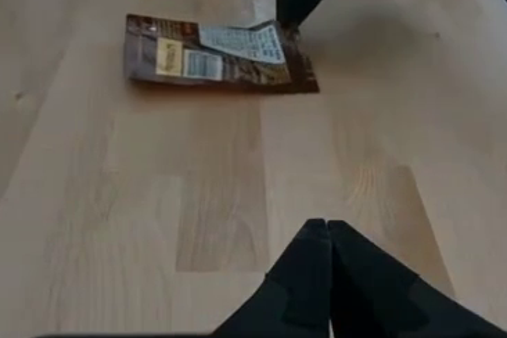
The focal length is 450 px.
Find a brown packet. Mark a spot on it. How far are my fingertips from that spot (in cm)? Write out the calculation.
Where the fingertips would meet: at (330, 242), depth ~ 11.0 cm
Brown packet: at (182, 53), depth ~ 30.6 cm
Ahead = object depth - fingertip depth = 30.6 - 11.0 = 19.6 cm
Right of the fingertips ~ -8.3 cm
Down from the fingertips ~ -9.5 cm
Distance = sqrt(ahead**2 + right**2 + down**2) = sqrt(19.6**2 + (-8.3)**2 + (-9.5)**2) = 23.3 cm
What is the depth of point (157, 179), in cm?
23.6
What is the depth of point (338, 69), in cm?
32.2
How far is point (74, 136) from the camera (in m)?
0.250
